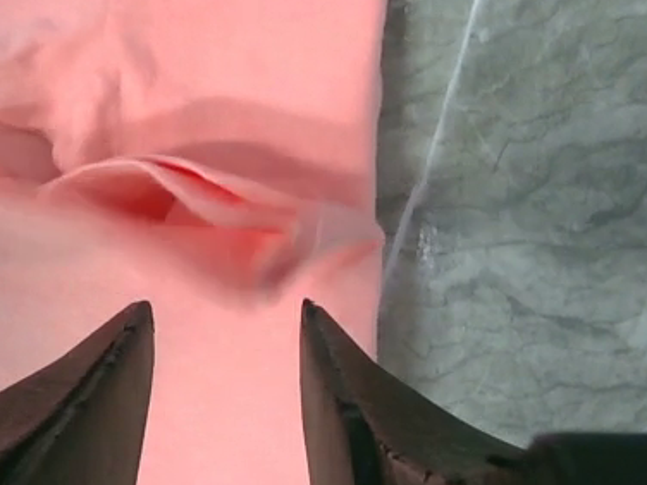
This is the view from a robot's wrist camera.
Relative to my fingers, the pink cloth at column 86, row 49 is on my left.
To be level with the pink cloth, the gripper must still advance 10.1 cm.
